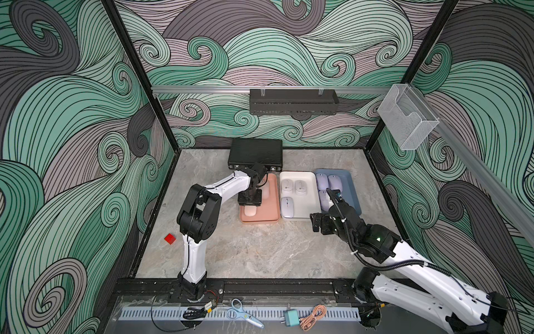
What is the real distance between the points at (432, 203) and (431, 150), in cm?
21.4
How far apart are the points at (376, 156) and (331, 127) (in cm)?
32.0
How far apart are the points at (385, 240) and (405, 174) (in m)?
0.616
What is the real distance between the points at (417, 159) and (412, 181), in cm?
10.2
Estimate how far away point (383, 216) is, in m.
0.950
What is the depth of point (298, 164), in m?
1.162
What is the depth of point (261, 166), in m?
0.812
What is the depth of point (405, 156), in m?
0.968
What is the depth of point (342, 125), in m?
1.169
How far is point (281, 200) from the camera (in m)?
0.979
